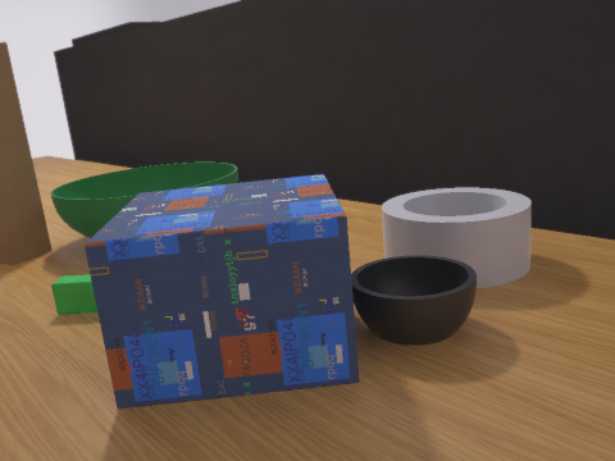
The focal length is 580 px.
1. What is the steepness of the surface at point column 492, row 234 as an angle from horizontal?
90°
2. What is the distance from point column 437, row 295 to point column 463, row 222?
9.3 cm
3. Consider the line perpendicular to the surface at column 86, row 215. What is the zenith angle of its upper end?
76°
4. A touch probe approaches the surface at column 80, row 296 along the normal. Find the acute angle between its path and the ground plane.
0°
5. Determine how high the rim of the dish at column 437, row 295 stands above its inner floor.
2.8 cm
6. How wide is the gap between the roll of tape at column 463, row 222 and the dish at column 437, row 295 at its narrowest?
2.6 cm
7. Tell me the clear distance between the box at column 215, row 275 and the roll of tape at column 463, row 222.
5.4 cm
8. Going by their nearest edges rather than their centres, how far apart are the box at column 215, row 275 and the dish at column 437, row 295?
0.5 cm
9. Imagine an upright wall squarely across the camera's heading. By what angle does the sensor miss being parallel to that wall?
15°
